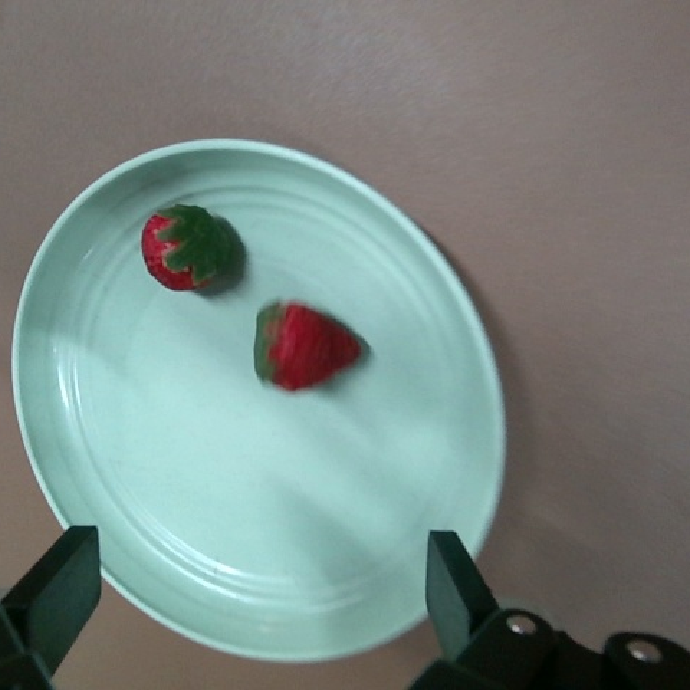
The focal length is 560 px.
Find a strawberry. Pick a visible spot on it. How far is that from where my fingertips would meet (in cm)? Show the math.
Where the fingertips would meet: pixel (264, 561), depth ≈ 16.4 cm
Strawberry: pixel (302, 345), depth ≈ 18.5 cm
Forward = object depth − fingertip depth = 18.5 − 16.4 = 2.1 cm
Right of the fingertips ≈ 1.1 cm
Down from the fingertips ≈ -6.4 cm
Straight-line distance = √(forward² + right² + down²) = √(2.1² + 1.1² + (-6.4)²) = 6.8 cm
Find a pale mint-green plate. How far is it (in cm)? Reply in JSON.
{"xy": [263, 513], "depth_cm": 23.5}
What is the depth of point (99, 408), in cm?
25.1
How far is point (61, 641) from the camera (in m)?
0.128
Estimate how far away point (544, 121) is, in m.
0.174
